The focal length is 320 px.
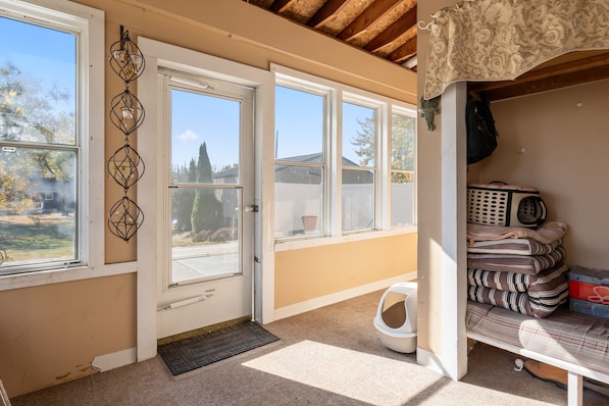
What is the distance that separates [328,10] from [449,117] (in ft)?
6.04

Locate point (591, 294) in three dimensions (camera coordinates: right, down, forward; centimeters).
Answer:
(173, 55, 188)

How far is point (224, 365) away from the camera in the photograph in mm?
2268

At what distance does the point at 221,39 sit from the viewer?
8.77ft

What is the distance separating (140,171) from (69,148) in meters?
0.43

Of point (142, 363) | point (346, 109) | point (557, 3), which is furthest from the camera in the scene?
point (346, 109)

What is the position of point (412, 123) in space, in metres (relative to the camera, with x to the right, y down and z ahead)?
(1.56, -1.14, 4.52)

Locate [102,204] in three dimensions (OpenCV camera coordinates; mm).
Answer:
(-1353, 9, 2164)

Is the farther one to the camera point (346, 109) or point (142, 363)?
point (346, 109)

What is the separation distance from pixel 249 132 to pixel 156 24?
1.08m

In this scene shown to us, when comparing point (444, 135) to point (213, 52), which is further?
point (213, 52)

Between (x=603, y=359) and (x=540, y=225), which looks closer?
(x=603, y=359)

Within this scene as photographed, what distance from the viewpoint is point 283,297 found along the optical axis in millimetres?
3118

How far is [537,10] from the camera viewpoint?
1549 mm

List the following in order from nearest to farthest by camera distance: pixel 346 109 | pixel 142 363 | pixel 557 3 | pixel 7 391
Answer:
pixel 557 3 → pixel 7 391 → pixel 142 363 → pixel 346 109

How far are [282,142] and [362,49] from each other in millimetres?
1611

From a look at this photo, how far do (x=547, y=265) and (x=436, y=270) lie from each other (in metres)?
0.64

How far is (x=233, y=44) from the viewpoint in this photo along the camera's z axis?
273 cm

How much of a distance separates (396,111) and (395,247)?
5.98 ft

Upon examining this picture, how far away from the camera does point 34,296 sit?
1965mm

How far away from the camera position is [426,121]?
2.11 metres

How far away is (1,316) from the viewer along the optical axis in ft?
6.17

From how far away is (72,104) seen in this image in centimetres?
214
